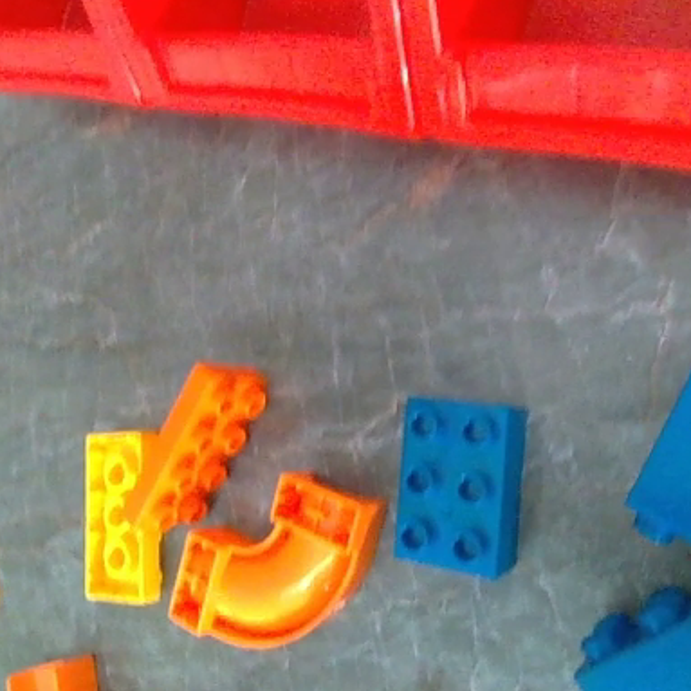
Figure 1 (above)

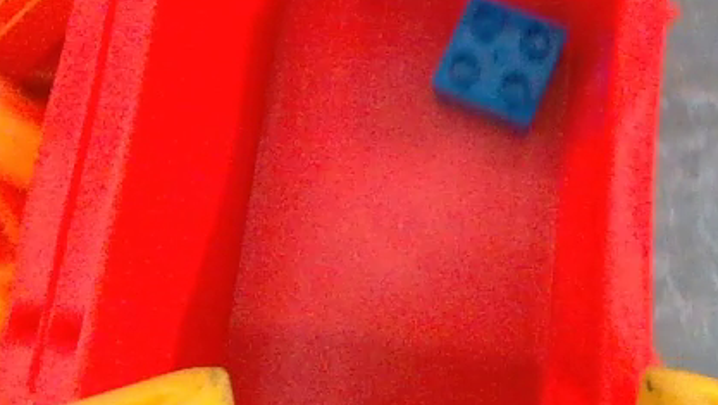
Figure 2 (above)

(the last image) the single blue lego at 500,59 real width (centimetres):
3.2
